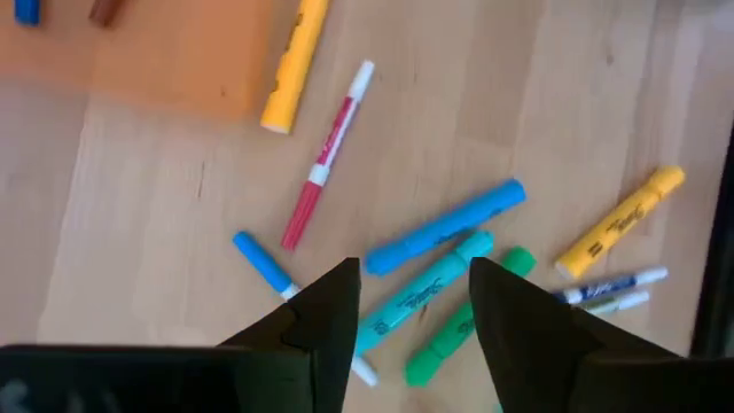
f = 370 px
<question>Using the camera on the wrist, should the hand be nudged up or down to point right at the teal marker at column 423, row 291?
a: down b: up</question>
<answer>a</answer>
<question>How far is the teal marker at column 423, row 291 laterally from where the fingertips are?
a: 2.5 centimetres to the right b: 2.5 centimetres to the left</question>
<answer>a</answer>
<question>What forward advance puts the fingertips level with the teal marker at column 423, row 291?
a: 6.7 centimetres b: 3.9 centimetres c: 11.5 centimetres d: 19.7 centimetres</question>
<answer>c</answer>
